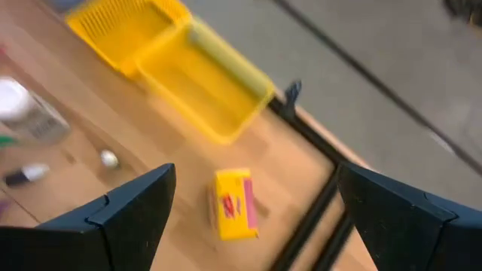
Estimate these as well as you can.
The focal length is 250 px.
How far away is the white-capped bottle from the hand's fingertips? Tell me briefly. -> From the end effector fingertips to the white-capped bottle it is 0.314 m.
